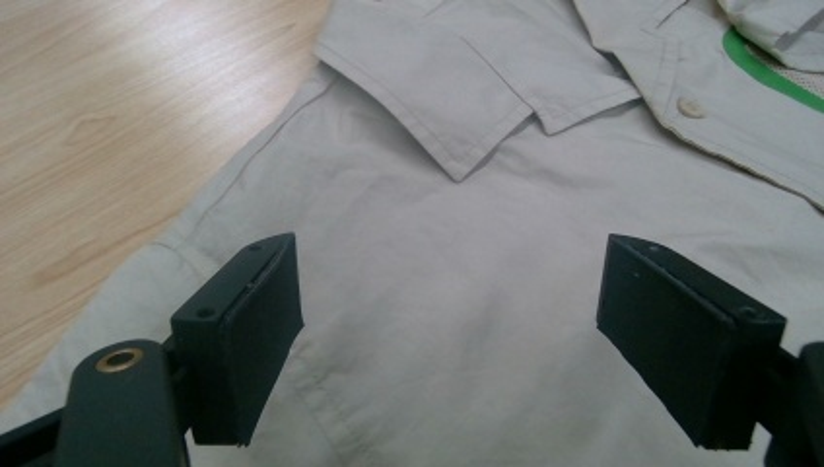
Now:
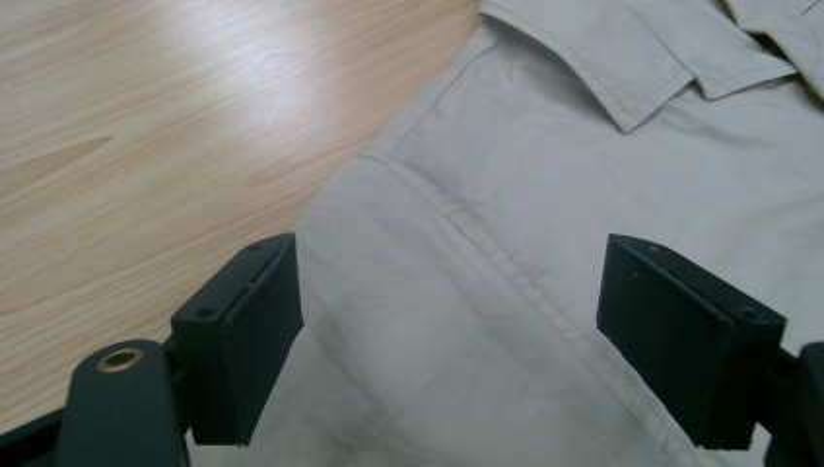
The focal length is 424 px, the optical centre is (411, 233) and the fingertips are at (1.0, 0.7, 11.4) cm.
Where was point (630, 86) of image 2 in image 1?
[459, 130]
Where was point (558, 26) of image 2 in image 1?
[382, 68]
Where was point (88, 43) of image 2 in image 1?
out of view
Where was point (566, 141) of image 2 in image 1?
[388, 198]
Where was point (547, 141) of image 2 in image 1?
[366, 201]
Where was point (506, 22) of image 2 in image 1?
[332, 66]
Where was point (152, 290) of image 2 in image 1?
out of view
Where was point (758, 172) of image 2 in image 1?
[591, 217]
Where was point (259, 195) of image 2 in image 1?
[41, 297]
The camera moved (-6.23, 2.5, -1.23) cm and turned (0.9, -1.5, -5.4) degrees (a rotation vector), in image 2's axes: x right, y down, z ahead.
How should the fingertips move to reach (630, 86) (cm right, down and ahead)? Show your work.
Match in image 1: (459, 130)
Lens distortion: small
Without the rotation = (459, 130) rotated by (-0.9, 1.5, 5.4) degrees = (479, 142)
Parallax in x = 479 - 630 = -151 px
Pixels from centre = 479 - 411 = 68 px
Depth = (focal length · move right - pixels from centre · move ahead) / parallax = (424 · (-6.23) - 68 · (-1.23)) / (-151) = (-2641.52 - (-83.64)) / (-151) = -2557.88 / (-151) = 16.9 cm
Right of the camera ≈ 8.8 cm
Down from the camera ≈ -6.0 cm
From the fingertips = (right, down, depth) - fingertips = (8.8, -6.0, 16.9) - (1.0, 0.7, 11.4) = (7.8, -6.7, 5.5) cm
Between the fingers? no
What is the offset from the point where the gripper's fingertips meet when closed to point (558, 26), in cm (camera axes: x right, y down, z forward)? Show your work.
Match in image 1: (382, 68)
Lens distortion: small
Without the rotation = (382, 68) rotated by (-0.9, 1.5, 5.4) degrees = (408, 74)
Parallax in x = 408 - 558 = -150 px
Pixels from centre = 408 - 411 = -3 px
Depth = (focal length · move right - pixels from centre · move ahead) / parallax = (424 · (-6.23) - (-3) · (-1.23)) / (-150) = (-2641.52 - 3.69) / (-150) = -2645.21 / (-150) = 17.6 cm
Right of the camera = (x - centre x) · depth / focal length = (558 - 411) · 17.6 / 424 = 6.1 cm
Down from the camera = (y - centre y) · depth / focal length = (26 - 233) · 17.6 / 424 = -8.6 cm
From the fingertips = (right, down, depth) - fingertips = (6.1, -8.6, 17.6) - (1.0, 0.7, 11.4) = (5.1, -9.3, 6.2) cm
Between the fingers? no
